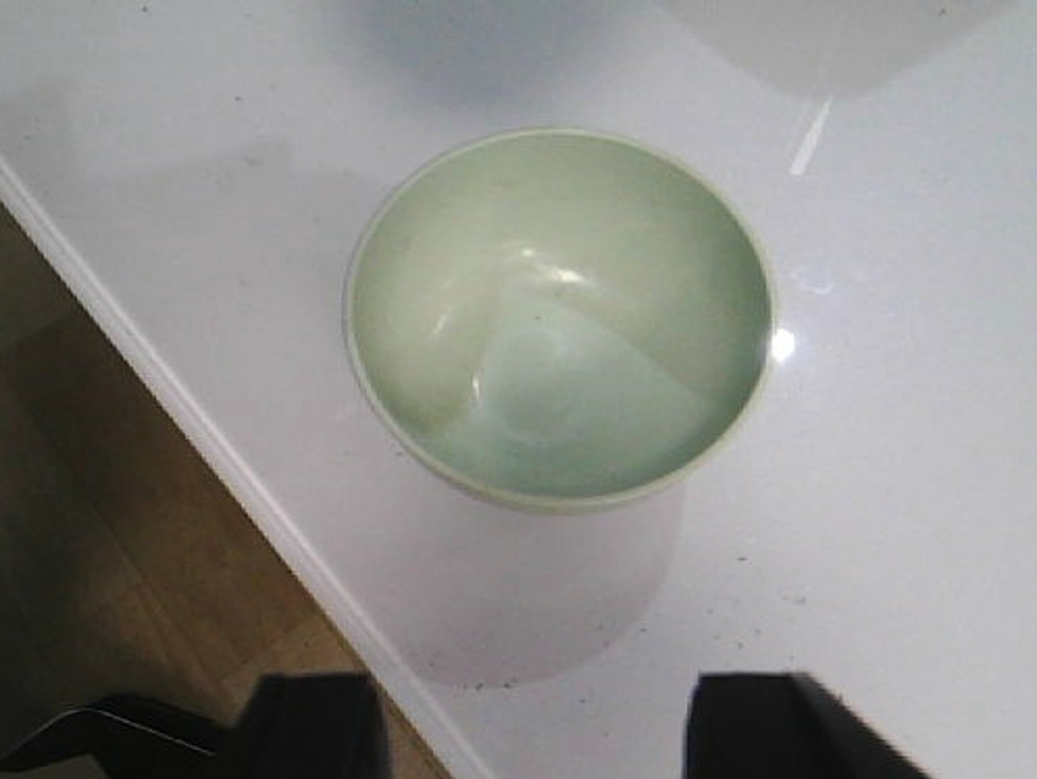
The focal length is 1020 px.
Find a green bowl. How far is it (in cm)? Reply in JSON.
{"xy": [563, 303], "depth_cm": 37.3}
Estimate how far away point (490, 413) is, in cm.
36.1
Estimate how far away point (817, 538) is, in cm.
36.5
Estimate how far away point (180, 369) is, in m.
0.38
